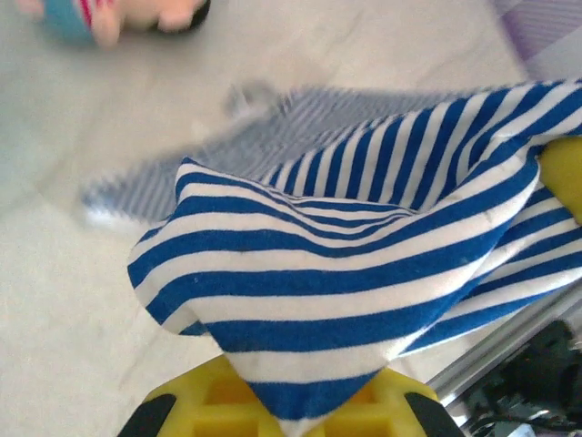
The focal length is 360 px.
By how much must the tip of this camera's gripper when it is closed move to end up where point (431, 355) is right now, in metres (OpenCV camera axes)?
(0.175, 0.128, 0.335)

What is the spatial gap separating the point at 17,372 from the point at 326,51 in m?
0.473

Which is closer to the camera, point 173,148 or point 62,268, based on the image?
point 62,268

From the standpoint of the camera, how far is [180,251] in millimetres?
68

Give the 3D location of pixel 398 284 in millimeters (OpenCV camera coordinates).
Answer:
(20, 12, 64)

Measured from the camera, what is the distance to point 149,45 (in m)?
0.389

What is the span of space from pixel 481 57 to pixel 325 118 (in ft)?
0.969

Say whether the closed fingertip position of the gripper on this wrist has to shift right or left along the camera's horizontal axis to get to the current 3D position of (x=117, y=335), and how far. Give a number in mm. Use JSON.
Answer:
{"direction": "left", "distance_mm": 159}

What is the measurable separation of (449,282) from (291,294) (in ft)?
0.099

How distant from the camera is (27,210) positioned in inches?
12.93

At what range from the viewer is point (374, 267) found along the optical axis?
6.7cm

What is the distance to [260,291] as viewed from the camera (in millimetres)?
63

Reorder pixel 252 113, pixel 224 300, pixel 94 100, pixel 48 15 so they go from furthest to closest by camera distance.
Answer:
pixel 252 113 > pixel 94 100 > pixel 48 15 > pixel 224 300

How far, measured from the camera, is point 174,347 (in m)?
0.346

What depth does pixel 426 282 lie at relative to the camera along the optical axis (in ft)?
0.214

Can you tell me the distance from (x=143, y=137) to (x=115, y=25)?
103mm

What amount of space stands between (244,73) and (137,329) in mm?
301

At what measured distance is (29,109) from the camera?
0.343 metres

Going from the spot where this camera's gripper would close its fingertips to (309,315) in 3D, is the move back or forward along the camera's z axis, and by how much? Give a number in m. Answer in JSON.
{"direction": "back", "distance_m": 0.033}

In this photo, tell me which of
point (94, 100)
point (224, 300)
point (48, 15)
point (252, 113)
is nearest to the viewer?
point (224, 300)

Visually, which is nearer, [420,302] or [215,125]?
[420,302]

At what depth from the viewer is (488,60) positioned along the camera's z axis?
1.773 ft

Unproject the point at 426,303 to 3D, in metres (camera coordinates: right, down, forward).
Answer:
(0.025, 0.015, 0.064)

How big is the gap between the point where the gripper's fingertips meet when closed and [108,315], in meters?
0.299

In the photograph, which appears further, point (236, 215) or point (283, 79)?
point (283, 79)

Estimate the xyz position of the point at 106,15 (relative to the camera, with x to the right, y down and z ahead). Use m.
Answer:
(-0.160, -0.183, 0.315)
